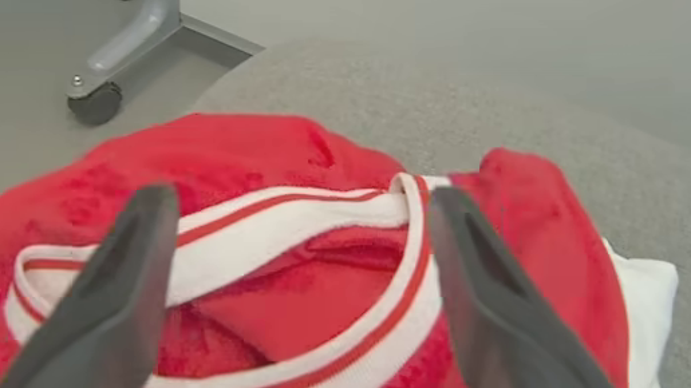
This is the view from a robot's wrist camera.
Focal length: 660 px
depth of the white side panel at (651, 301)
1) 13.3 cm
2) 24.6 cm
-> 2
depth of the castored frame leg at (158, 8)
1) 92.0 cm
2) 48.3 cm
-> 1
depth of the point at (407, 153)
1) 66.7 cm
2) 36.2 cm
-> 2
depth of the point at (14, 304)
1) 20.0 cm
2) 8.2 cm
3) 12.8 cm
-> 1
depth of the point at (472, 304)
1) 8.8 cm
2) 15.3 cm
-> 1
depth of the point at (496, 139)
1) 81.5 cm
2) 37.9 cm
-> 2
